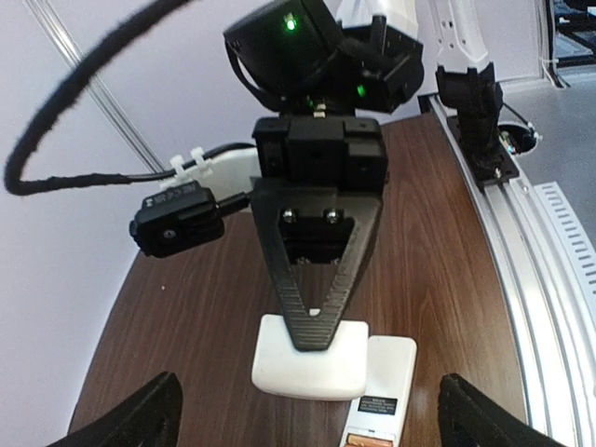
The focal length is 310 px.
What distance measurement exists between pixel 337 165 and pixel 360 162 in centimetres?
1.3

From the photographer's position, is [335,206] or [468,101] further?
[468,101]

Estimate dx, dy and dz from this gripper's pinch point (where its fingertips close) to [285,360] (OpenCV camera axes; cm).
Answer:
(-1.0, 0.1, 3.1)

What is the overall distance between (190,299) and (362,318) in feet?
0.965

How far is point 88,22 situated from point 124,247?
0.579 metres

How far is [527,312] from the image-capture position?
266 millimetres

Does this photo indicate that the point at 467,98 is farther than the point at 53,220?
No

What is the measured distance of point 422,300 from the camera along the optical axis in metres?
0.333

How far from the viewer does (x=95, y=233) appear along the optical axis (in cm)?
62.1

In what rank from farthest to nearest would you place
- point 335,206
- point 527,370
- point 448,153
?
point 448,153 > point 527,370 > point 335,206

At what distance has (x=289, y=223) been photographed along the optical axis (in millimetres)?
155

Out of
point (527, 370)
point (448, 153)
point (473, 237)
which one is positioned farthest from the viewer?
point (448, 153)

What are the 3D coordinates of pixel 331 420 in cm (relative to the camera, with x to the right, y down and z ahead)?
(2.6, 19.2, 28.2)

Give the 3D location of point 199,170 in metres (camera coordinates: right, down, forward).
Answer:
(-0.062, -0.036, 0.173)

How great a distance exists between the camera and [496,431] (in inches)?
2.21

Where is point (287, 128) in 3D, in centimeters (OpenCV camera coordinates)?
(-0.9, -5.0, 14.4)

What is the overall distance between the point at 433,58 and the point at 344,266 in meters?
0.585

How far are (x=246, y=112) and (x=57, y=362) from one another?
69.4 centimetres

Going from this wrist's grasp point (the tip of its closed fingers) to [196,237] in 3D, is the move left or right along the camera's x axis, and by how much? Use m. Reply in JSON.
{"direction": "left", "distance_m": 0.067}

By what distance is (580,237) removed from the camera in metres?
0.279

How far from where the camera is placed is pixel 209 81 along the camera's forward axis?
64.2 centimetres

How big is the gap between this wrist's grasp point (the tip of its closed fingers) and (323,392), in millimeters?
27

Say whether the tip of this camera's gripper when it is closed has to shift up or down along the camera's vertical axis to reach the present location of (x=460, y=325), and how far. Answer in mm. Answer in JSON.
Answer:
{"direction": "down", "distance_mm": 44}

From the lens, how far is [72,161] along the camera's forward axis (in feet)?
1.922

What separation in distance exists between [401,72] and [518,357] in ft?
0.927

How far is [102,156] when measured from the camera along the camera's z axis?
2.204 feet

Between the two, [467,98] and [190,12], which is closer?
[467,98]
